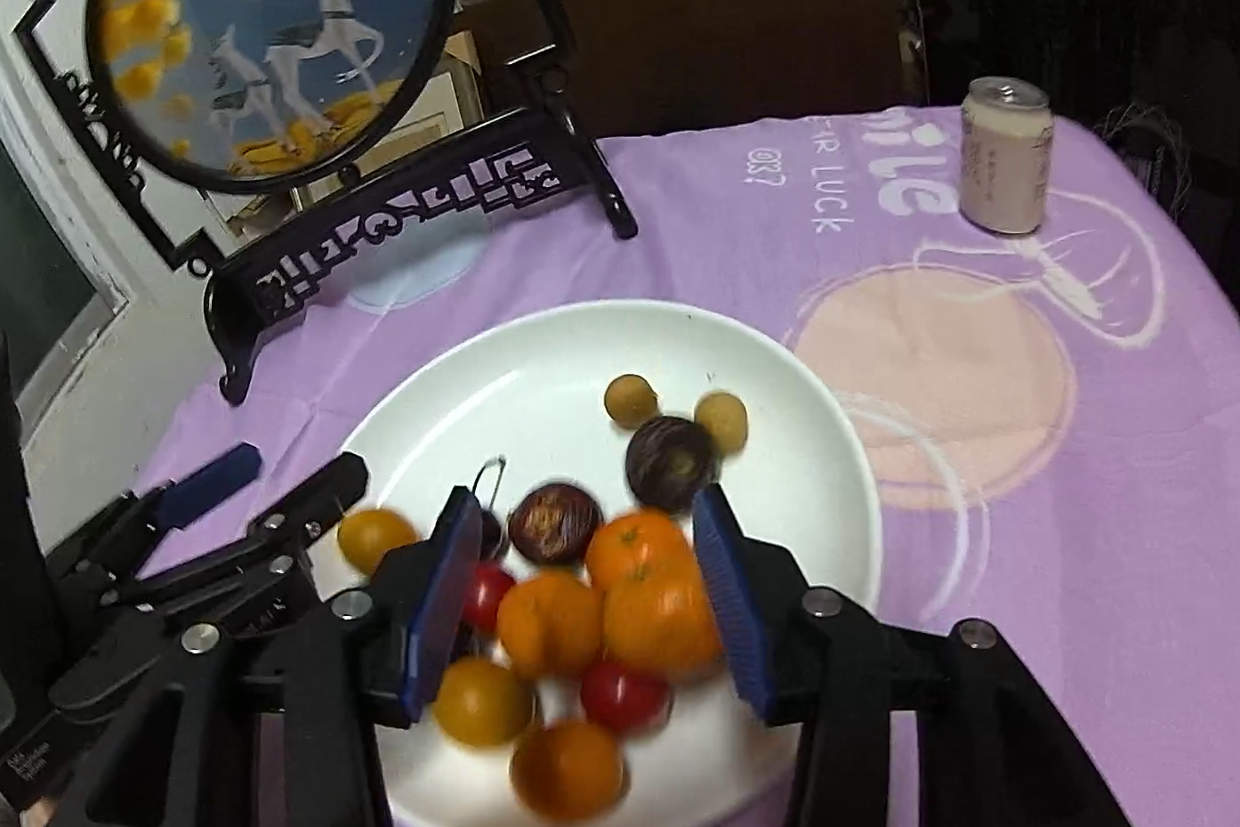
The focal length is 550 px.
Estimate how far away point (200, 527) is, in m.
0.316
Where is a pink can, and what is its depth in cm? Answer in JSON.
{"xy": [1003, 158], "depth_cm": 23.8}
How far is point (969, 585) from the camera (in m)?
0.159
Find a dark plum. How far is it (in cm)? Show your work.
Location: (554, 523)
Endpoints: (525, 559), (588, 492)
Size in pixels = √((588 - 525)² + (559 - 492)²) = 92 px
True size ≈ 3.8 cm
Distance = focal length × true size / size in pixels = 550 × 3.8 / 92 = 22.7 cm
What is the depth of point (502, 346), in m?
0.296
